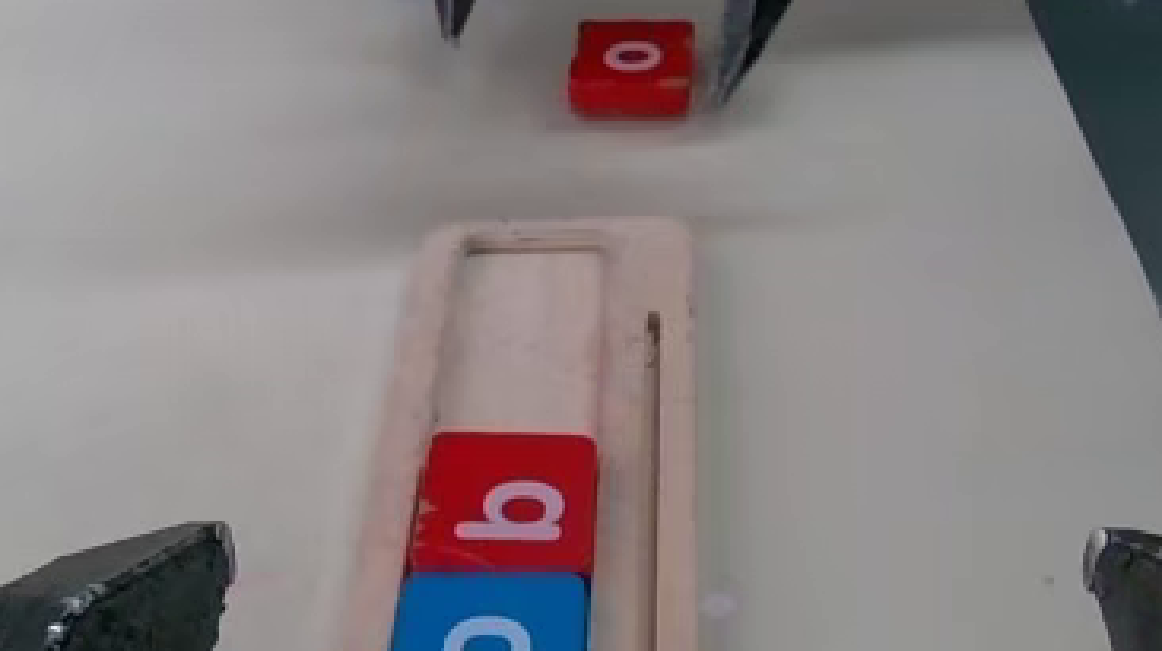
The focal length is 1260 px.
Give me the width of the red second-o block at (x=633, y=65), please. Approx. 0.029 meters
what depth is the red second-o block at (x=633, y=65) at Approx. 0.302 meters
